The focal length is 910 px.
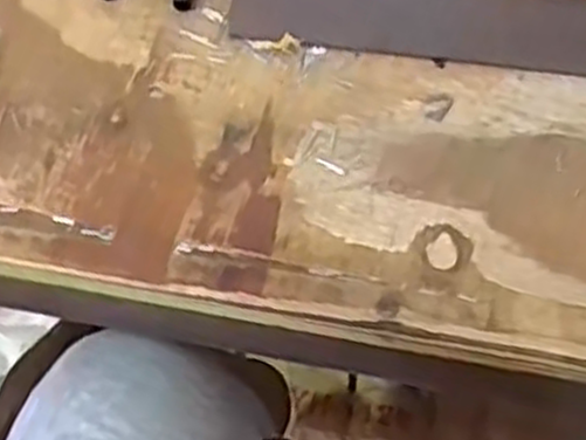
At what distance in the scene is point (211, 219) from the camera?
406mm

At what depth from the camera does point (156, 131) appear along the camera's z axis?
0.434 meters

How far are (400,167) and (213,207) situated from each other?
0.087 m

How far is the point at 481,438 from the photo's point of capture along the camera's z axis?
41.75 inches

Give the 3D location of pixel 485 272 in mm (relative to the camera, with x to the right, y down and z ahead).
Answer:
(82, 22, 385)

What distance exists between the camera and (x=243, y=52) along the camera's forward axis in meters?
0.459

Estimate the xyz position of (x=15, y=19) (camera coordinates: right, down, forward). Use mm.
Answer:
(-141, -102, 475)

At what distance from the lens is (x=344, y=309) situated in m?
0.379

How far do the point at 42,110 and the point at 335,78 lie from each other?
141mm

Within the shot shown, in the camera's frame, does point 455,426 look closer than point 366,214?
No

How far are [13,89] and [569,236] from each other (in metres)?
0.272

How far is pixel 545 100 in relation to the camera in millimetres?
433

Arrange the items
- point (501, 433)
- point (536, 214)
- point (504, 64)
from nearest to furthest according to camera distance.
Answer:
point (536, 214) < point (504, 64) < point (501, 433)

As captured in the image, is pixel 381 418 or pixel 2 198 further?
pixel 381 418

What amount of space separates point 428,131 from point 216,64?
0.111m

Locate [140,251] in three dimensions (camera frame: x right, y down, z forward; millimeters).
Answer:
(-65, 13, 396)

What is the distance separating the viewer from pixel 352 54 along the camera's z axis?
45.5cm

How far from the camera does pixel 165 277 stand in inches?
15.30

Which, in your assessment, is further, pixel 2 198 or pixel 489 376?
pixel 489 376

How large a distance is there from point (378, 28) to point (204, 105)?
9.3 cm

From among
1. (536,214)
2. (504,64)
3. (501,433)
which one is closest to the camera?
(536,214)

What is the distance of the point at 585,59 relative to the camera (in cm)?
43.8

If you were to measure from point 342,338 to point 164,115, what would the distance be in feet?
0.460
